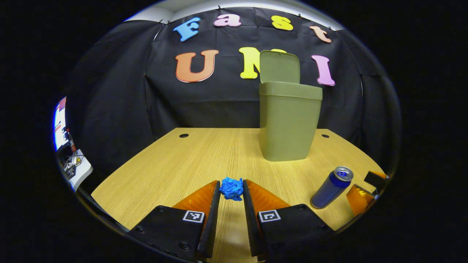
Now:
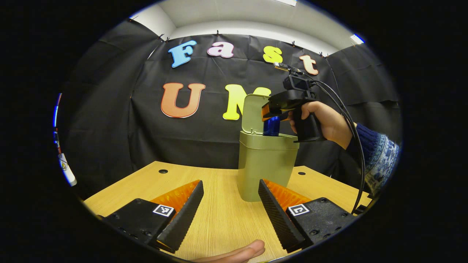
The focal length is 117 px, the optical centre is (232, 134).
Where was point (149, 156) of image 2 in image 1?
[170, 124]
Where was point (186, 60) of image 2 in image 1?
[193, 33]
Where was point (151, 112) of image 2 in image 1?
[166, 82]
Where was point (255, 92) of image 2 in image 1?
[270, 50]
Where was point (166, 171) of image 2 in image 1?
[187, 135]
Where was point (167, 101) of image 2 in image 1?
[182, 69]
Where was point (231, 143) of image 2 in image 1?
[251, 101]
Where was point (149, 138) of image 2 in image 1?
[167, 107]
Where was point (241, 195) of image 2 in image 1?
[264, 154]
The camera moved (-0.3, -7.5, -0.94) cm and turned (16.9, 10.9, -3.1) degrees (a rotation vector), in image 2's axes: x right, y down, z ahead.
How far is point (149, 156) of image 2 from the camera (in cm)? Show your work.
Same point in image 1: (170, 124)
Lens distortion: too large to triangulate
Depth ≈ 70.4 cm
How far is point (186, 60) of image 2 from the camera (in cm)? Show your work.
Same point in image 1: (193, 33)
Lens distortion: too large to triangulate
Depth ≈ 72.9 cm
